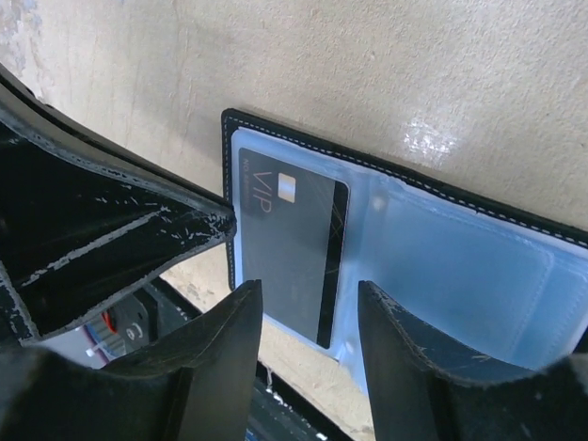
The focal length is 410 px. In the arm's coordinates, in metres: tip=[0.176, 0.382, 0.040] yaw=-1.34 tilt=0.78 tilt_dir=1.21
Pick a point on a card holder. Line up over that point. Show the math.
Card holder: at (529, 286)
Going straight down, the gripper lands at: (340, 271)
Offset right in the image ≈ 0.066 m
Offset up in the image ≈ 0.018 m (measured parallel to the ground, though from here the point appears below the landing spot)
Image right, in the arm's axes = (cos(yaw), sin(yaw)) = (cos(-1.34), sin(-1.34)) = (0.229, -0.973)
Image up, in the arm's axes = (-sin(yaw), cos(yaw)) = (0.973, 0.229)
Move = offset right × image right + offset up × image up = 0.066 × (0.229, -0.973) + 0.018 × (0.973, 0.229) = (0.033, -0.060) m
New position = tip + move = (0.176, 0.382) + (0.033, -0.060) = (0.209, 0.322) m
Distance to move = √(0.033² + (-0.060)²) = 0.068 m
Lined up already (within 0.02 m)? 0.068 ≥ 0.02, so no
